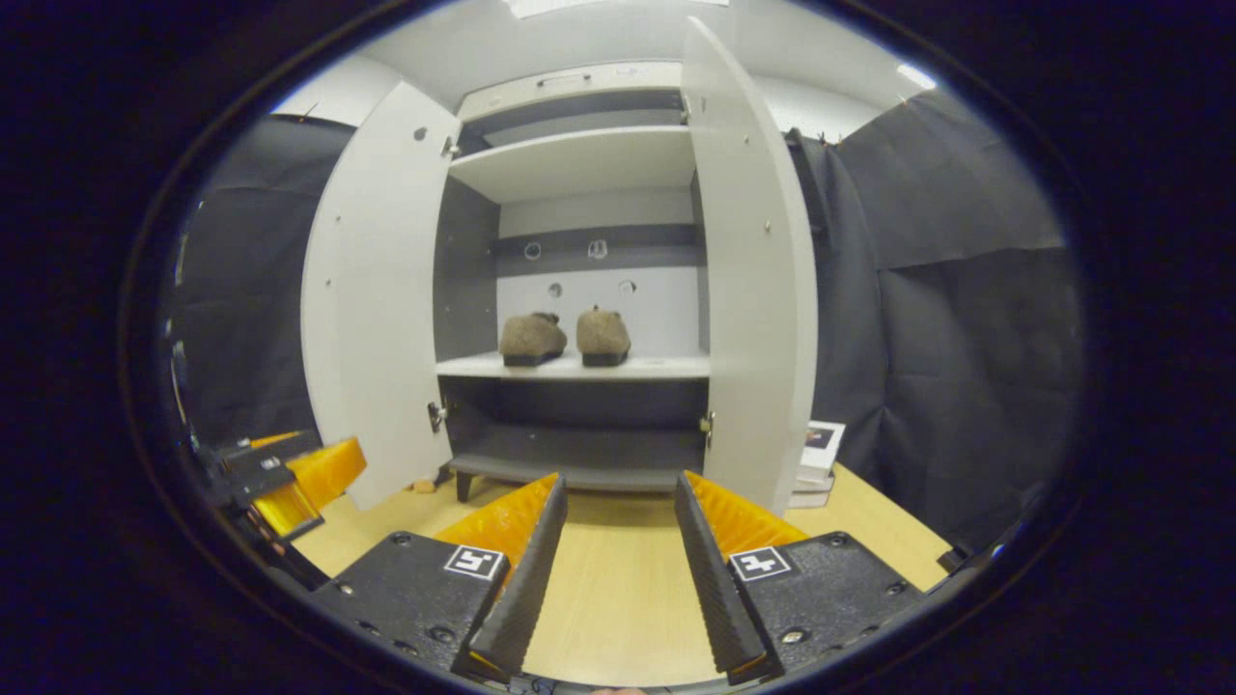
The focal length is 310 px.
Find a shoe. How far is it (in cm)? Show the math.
Position in the image: (603, 339)
Edge pixels: (576, 335), (628, 335)
Apparent size = 628 - 576 = 52 px
Real size ≈ 7.0 cm
Depth = focal length × real size / apparent size = 310 × 7.0 / 52 = 41.7 cm
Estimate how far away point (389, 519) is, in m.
0.39
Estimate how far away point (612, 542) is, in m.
0.43
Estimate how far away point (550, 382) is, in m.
0.73
